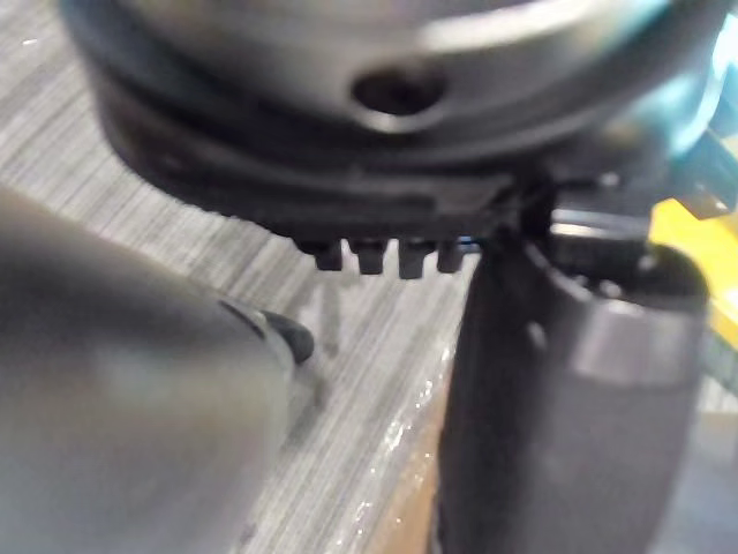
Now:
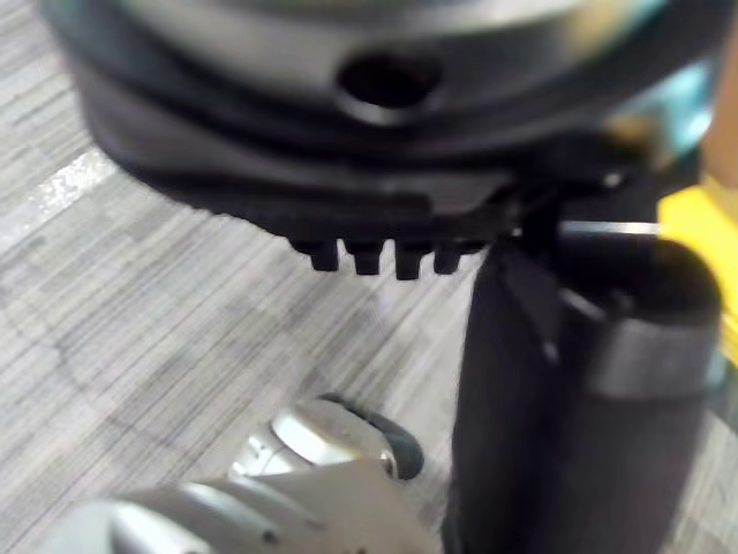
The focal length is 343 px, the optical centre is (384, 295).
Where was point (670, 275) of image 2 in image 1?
on the gripper
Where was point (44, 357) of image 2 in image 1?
out of view
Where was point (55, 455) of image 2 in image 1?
out of view
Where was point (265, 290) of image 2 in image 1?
[109, 195]
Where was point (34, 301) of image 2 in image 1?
out of view
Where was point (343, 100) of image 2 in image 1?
moved
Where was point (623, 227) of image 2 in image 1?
moved
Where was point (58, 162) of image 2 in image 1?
out of view
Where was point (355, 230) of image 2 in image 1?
on the gripper
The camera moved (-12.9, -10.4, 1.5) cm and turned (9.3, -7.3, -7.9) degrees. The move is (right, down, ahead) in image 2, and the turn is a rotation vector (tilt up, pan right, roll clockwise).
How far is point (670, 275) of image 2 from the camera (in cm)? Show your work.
In image 1: it moves with the camera, so can't triangulate
Depth ≈ 4.3 cm
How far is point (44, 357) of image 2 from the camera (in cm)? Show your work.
In image 1: out of view, so can't triangulate
Depth ≈ 50.4 cm
